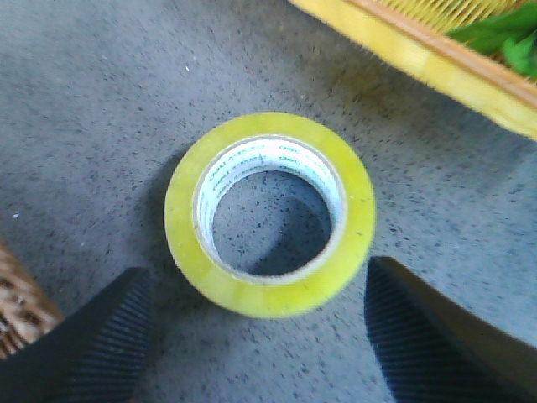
Query: Is a leftward sweep from the image centre the one that risks meeting the brown wicker basket near (x=28, y=314)?
Result: yes
Query: If this photo were rotated a quarter turn clockwise, which part would the brown wicker basket near (x=28, y=314) end up in, bottom or top?
Result: top
